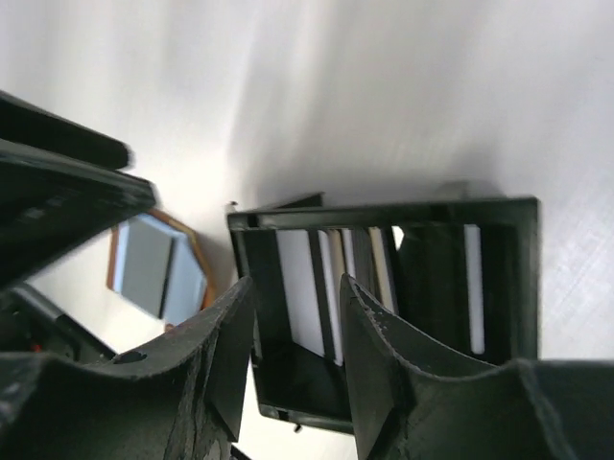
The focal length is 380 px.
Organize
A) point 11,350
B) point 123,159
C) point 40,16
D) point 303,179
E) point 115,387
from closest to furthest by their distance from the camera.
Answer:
1. point 115,387
2. point 123,159
3. point 303,179
4. point 40,16
5. point 11,350

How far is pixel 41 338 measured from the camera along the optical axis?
1.479 ft

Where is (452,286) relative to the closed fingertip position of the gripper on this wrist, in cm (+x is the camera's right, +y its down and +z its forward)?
(8.6, 1.0, 6.3)

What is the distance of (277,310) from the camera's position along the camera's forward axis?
0.874 feet

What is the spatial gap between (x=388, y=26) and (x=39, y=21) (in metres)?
0.328

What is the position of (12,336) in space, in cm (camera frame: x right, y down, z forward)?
(-34.8, 12.3, 44.0)

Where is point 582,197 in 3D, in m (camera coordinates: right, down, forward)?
(0.139, -0.018, 0.188)

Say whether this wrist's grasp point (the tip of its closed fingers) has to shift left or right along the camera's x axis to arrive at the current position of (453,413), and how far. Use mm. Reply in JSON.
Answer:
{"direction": "right", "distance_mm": 23}

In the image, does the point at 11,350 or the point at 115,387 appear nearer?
the point at 115,387

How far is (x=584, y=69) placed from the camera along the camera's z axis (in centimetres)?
17.6

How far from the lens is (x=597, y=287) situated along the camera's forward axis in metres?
0.193

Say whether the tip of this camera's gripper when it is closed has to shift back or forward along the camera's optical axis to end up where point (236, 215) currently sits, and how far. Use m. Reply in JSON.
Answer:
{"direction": "forward", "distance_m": 0.043}

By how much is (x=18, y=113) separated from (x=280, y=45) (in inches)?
5.96

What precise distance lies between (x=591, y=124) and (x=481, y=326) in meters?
0.116

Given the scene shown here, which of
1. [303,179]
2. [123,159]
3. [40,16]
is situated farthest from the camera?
[40,16]

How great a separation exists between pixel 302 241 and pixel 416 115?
112 millimetres

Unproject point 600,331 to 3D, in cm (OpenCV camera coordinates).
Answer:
(15.6, 5.2, 19.7)

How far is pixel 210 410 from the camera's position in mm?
80

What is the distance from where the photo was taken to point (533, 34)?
0.596 feet

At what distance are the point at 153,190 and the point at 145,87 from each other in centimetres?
17.0

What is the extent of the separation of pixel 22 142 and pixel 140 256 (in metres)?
0.171

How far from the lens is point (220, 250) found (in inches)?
12.03

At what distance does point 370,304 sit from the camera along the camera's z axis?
0.112m

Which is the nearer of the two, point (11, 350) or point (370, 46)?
point (370, 46)

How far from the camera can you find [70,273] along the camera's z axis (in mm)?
413

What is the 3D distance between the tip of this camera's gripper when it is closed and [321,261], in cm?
11.5
